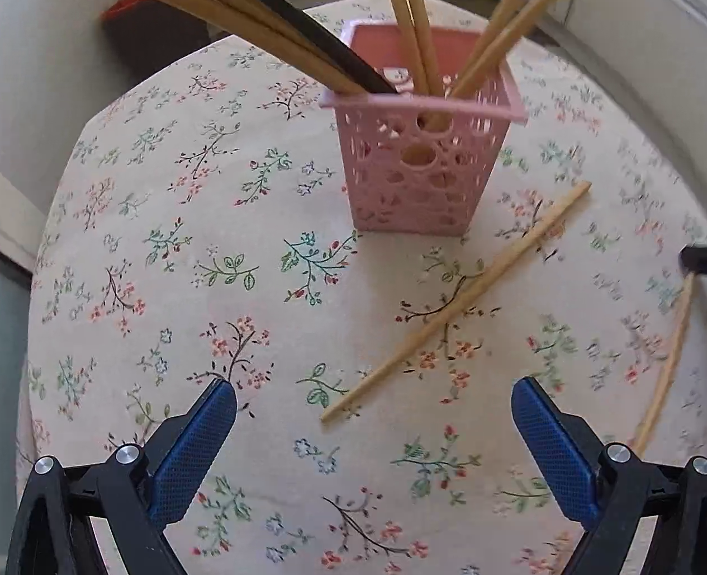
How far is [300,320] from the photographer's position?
0.613 feet

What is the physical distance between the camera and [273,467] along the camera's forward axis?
0.16m

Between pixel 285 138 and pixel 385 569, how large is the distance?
0.29 m

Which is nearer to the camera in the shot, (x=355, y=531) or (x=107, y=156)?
(x=355, y=531)

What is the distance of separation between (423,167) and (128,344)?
0.20 meters

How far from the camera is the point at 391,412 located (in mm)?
165

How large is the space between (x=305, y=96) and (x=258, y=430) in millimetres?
254

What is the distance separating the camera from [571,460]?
0.07 m

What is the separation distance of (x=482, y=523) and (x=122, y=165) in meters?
0.38

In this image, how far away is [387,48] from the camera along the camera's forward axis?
0.485 ft

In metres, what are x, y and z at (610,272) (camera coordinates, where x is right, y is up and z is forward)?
(0.169, 0.010, 0.182)

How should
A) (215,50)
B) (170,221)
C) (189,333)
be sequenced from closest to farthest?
1. (189,333)
2. (170,221)
3. (215,50)

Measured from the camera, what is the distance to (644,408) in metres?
0.15

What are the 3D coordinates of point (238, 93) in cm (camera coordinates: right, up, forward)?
(-10.8, 17.6, 26.7)

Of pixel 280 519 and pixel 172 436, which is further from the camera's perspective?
pixel 280 519

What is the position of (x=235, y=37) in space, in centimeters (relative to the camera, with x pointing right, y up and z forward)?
(-14.1, 28.5, 30.3)

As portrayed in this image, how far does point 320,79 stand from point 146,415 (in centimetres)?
19.8

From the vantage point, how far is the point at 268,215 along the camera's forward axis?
0.705 ft

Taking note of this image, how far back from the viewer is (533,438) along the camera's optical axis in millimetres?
88

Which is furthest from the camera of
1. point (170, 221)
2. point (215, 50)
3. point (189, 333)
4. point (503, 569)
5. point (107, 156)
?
point (215, 50)

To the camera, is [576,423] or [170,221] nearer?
[576,423]

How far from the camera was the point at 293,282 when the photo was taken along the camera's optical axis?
19.6cm

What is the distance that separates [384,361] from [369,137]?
108mm
